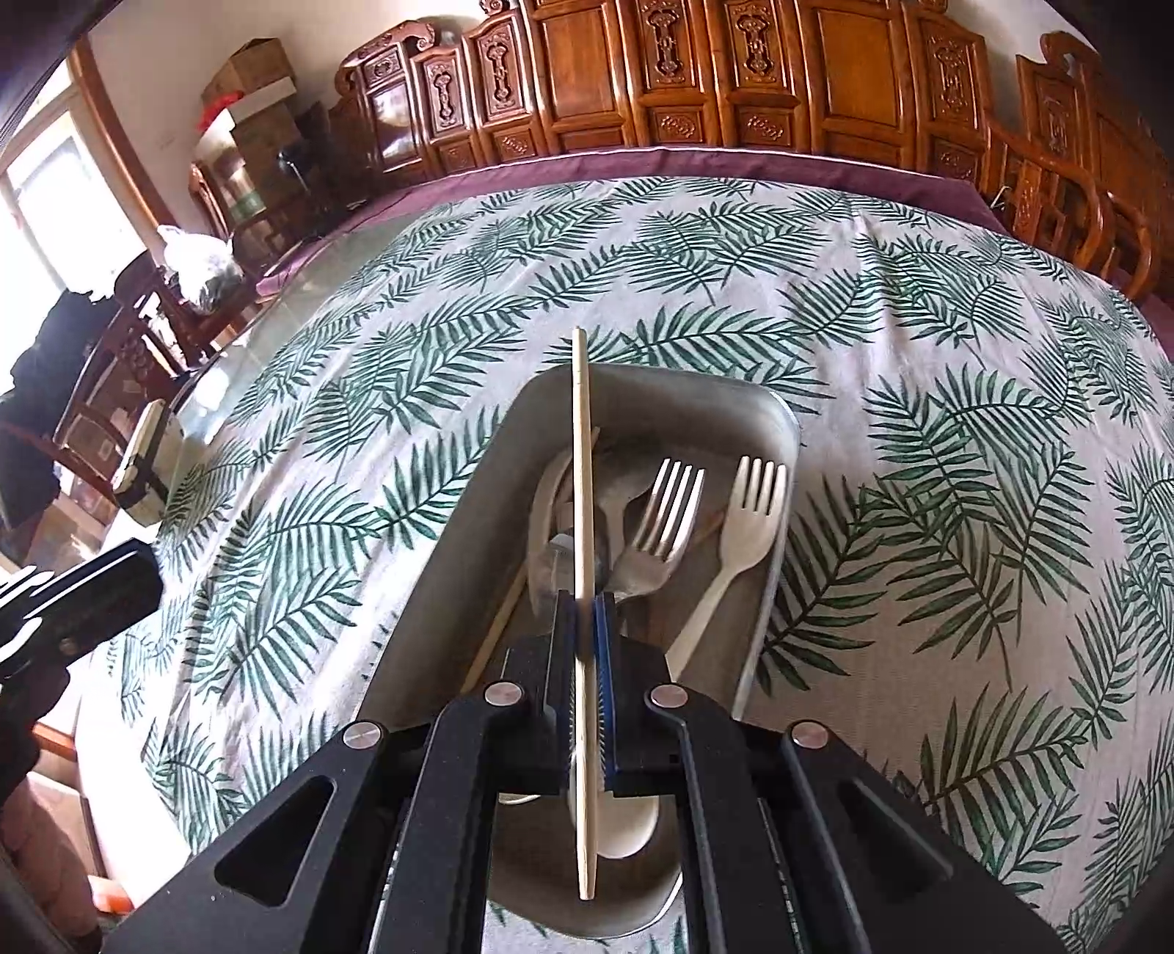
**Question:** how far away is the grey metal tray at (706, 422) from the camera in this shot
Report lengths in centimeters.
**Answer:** The depth is 19.5 centimeters.

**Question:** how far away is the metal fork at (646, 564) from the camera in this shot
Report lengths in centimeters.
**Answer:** The depth is 18.6 centimeters.

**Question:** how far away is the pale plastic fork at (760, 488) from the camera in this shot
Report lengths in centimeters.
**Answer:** The depth is 18.6 centimeters.

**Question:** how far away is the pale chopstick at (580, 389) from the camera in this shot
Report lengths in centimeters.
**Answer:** The depth is 16.8 centimeters.

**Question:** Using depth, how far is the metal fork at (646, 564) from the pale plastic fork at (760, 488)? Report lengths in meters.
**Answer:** Around 0.060 meters, point to point.

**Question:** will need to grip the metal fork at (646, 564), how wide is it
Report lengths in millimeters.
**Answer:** I'd say 22 millimeters.

